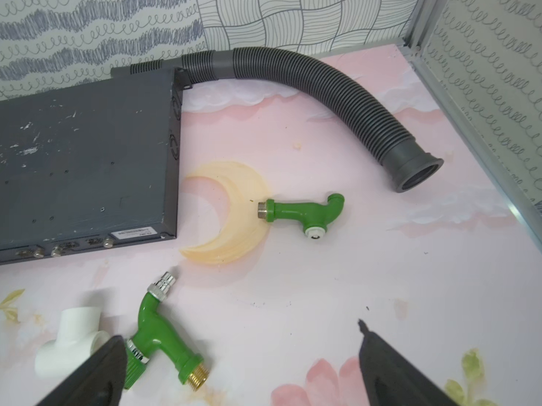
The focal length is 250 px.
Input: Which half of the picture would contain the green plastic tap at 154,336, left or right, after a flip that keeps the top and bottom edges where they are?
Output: right
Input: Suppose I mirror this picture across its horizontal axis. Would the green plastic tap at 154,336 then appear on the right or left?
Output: left
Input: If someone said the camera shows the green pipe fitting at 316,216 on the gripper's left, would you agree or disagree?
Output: disagree
